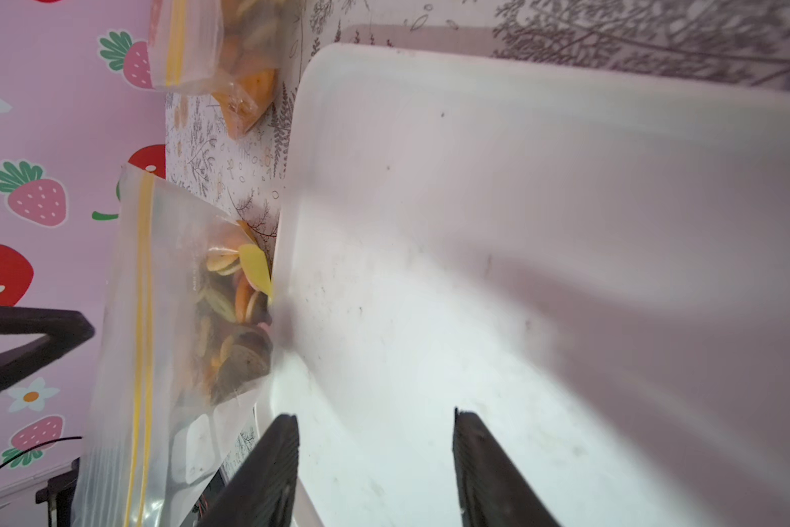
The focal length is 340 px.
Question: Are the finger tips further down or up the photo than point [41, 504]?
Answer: The finger tips are further up in the photo.

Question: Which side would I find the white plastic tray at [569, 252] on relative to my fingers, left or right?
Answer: It's right for the white plastic tray at [569, 252].

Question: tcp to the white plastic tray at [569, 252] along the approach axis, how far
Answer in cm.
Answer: Still 2.7 cm.

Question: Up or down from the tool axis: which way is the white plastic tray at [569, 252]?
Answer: It's up in the gripper's frame.

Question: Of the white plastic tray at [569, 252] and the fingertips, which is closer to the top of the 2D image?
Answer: The white plastic tray at [569, 252] is closer to the top edge than the fingertips.

